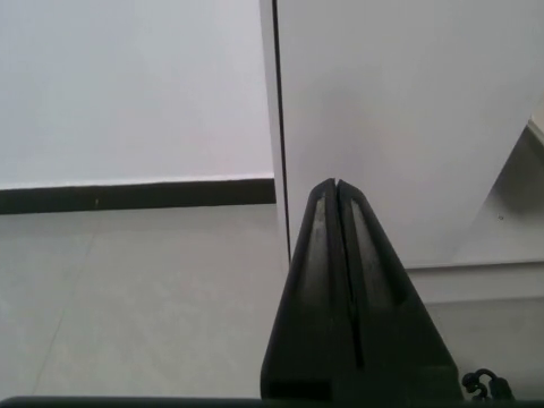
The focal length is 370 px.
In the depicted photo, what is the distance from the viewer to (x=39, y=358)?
0.665 metres

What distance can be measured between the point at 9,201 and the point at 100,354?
0.407 m

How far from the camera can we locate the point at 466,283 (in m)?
0.669

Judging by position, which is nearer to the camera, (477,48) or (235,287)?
(477,48)

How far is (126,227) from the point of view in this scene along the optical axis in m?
0.818

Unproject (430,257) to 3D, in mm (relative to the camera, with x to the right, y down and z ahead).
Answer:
(237, 81, 532)

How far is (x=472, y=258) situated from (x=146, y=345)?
22.43 inches

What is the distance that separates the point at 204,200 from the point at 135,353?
32.7cm

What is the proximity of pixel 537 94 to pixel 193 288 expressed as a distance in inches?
24.58

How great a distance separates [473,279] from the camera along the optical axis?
2.203 ft

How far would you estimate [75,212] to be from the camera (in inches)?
33.44

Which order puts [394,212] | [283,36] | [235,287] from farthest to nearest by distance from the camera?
[235,287] → [394,212] → [283,36]

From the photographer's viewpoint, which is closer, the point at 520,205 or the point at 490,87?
the point at 490,87

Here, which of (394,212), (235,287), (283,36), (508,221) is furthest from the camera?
(235,287)

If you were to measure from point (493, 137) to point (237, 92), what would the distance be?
0.425 metres

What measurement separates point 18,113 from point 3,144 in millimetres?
89

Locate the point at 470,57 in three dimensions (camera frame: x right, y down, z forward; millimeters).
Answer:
(173, -128, 305)

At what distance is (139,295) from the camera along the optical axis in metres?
0.723

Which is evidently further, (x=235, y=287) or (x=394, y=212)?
(x=235, y=287)

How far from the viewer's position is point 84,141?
2.389 ft

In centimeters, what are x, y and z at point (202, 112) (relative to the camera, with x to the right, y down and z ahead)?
(-12.5, -16.5, 68.1)

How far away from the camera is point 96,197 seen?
32.12 inches

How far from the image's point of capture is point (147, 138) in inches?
28.46
